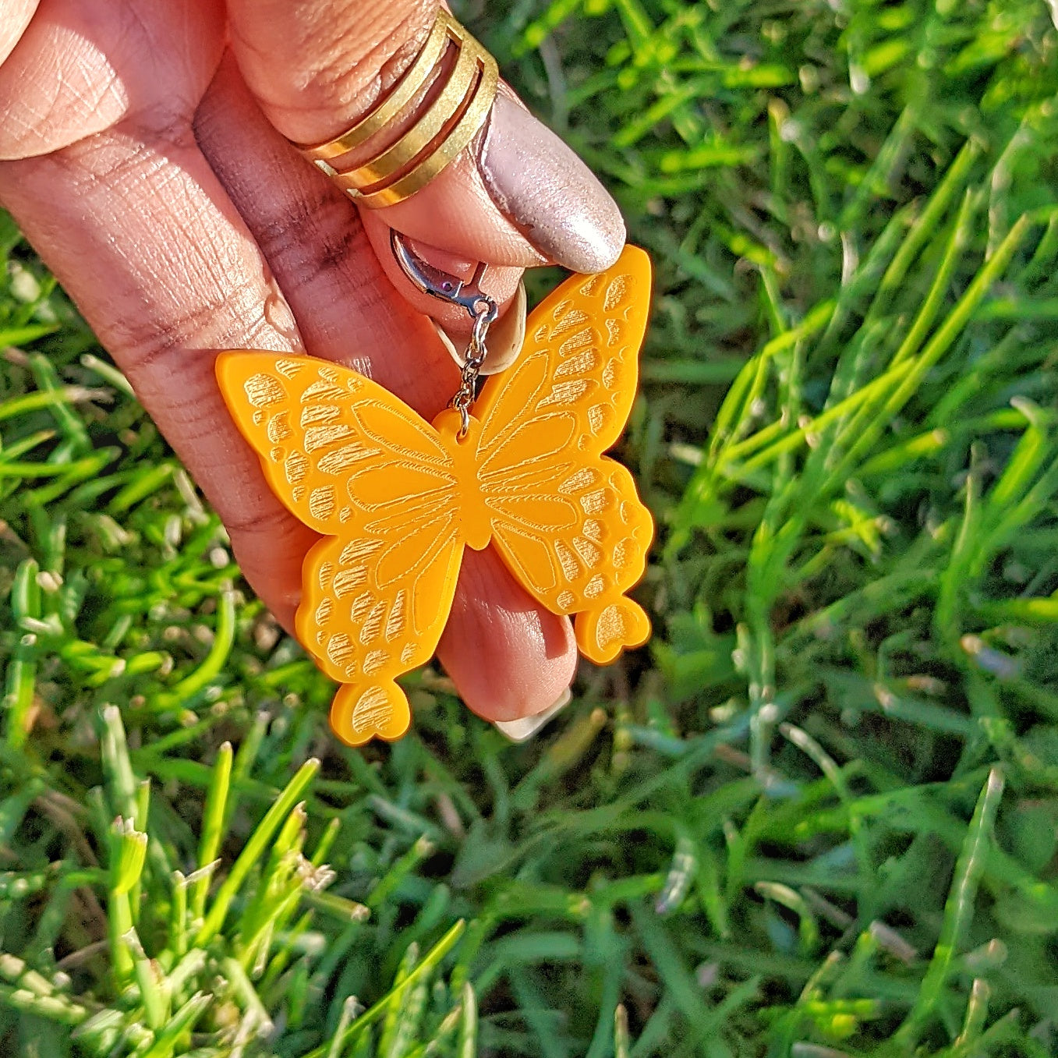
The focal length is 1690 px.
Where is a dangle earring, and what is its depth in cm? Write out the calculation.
Pixel: (458, 483)
Edge pixels: (297, 610), (649, 301)
Span in pixels = √((649 - 297)² + (610 - 301)²) = 468 px
True span ≈ 5.3 cm
Distance = focal length × true span / span in pixels = 1690 × 5.3 / 468 = 19.1 cm
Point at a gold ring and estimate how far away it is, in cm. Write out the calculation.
Pixel: (429, 126)
Edge pixels: (349, 196), (485, 50)
Span in pixels = √((485 - 349)² + (196 - 50)²) = 200 px
True span ≈ 2.1 cm
Distance = focal length × true span / span in pixels = 1690 × 2.1 / 200 = 17.7 cm
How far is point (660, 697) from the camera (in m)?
0.210
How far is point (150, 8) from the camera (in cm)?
17.9
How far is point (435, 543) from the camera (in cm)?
19.1
